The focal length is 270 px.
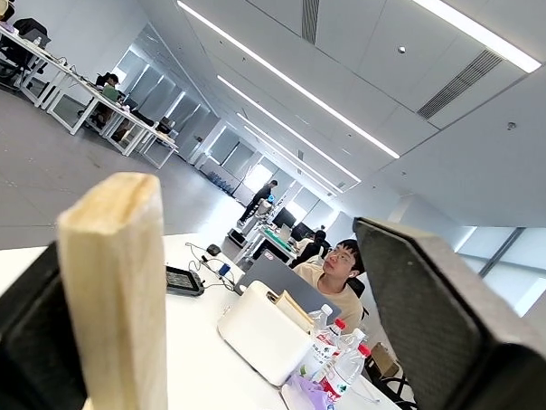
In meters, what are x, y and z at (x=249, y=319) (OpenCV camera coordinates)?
(-0.062, 0.306, 0.720)

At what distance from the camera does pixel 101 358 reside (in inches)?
2.28

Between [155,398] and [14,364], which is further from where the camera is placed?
[155,398]

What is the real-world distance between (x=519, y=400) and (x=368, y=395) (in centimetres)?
133.3

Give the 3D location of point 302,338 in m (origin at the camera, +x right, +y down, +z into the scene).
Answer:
(0.075, 0.345, 0.692)

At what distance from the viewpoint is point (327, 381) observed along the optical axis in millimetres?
687

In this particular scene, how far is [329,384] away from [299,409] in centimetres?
9.6

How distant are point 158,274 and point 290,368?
2.426ft

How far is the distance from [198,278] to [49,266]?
86.2 centimetres

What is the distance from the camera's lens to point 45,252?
59mm

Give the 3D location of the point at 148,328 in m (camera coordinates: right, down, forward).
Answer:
(-0.030, 0.030, 0.064)

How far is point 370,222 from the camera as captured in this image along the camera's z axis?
0.087m

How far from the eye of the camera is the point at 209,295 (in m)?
0.890

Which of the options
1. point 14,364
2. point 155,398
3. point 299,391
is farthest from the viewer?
point 299,391

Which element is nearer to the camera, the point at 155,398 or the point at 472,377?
the point at 472,377

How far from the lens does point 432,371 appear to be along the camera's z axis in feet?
0.196

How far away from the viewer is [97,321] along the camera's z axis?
5.4 centimetres

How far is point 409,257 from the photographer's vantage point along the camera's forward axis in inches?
2.64

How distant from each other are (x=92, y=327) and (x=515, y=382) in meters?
0.078

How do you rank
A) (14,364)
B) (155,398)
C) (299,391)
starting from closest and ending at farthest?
1. (14,364)
2. (155,398)
3. (299,391)

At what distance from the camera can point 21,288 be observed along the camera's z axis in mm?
51

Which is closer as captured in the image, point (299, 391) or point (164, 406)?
point (164, 406)

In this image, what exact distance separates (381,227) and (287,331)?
0.699 metres
